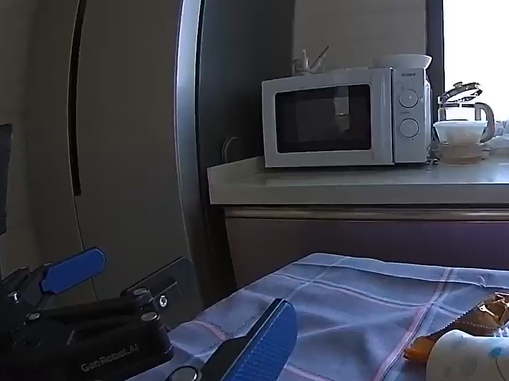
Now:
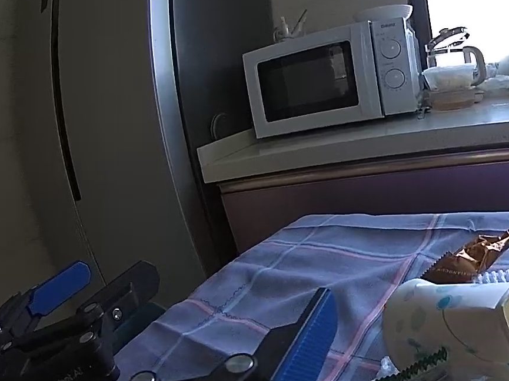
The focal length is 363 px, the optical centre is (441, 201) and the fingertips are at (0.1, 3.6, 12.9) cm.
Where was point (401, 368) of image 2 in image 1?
out of view
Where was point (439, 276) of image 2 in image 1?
[467, 328]
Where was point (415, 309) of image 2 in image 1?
[465, 357]
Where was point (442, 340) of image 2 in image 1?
out of view
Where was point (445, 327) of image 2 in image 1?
[497, 373]
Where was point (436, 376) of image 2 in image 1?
out of view
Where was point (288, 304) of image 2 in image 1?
[305, 339]
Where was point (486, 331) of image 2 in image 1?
out of view
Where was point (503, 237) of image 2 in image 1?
out of view
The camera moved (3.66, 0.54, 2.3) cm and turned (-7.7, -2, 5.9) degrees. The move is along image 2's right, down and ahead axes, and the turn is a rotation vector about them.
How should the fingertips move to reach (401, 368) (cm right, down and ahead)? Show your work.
Match in image 1: out of view, so can't triangulate
Depth ≈ 16.4 cm
Right of the camera ≈ -2.0 cm
Down from the camera ≈ 8.2 cm
From the fingertips = (right, down, depth) - fingertips = (-2.0, 8.2, 16.4) - (0.1, 3.6, 12.9) = (-2.1, 4.6, 3.5) cm
Between the fingers? no
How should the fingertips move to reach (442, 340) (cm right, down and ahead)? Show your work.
Match in image 1: out of view, so can't triangulate
Depth ≈ 14.1 cm
Right of the camera ≈ 0.0 cm
Down from the camera ≈ 5.7 cm
From the fingertips = (right, down, depth) - fingertips = (0.0, 5.7, 14.1) - (0.1, 3.6, 12.9) = (-0.1, 2.1, 1.2) cm
Between the fingers? no
